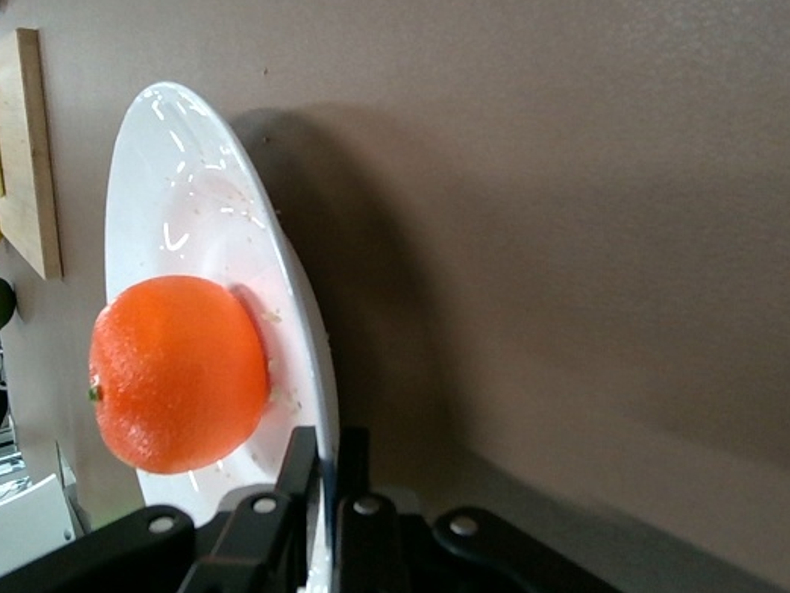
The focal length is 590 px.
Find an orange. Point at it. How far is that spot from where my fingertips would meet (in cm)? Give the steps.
Where the fingertips would meet: pixel (332, 464), depth: about 16.4 cm
Orange: pixel (179, 375), depth: about 18.8 cm
Ahead = object depth - fingertip depth = 18.8 - 16.4 = 2.4 cm
Right of the fingertips: about -5.1 cm
Down from the fingertips: about -2.0 cm
Straight-line distance = sqrt(ahead^2 + right^2 + down^2) = sqrt(2.4^2 + (-5.1)^2 + (-2.0)^2) = 6.0 cm
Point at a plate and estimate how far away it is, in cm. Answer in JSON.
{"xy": [179, 187], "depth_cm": 23.5}
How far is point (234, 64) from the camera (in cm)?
24.1
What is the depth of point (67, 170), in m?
0.510
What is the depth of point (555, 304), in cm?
13.5
